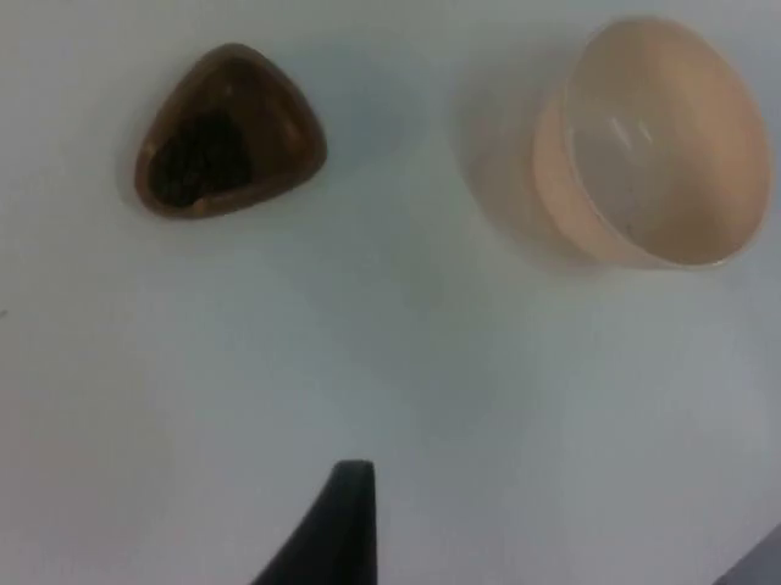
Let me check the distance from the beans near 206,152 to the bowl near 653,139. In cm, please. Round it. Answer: It comes to 28 centimeters.
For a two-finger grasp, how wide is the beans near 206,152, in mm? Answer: Just about 49 millimeters.
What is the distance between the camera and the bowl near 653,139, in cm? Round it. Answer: 48 centimeters, roughly.
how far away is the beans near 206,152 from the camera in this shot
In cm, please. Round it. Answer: 36 centimeters from the camera.
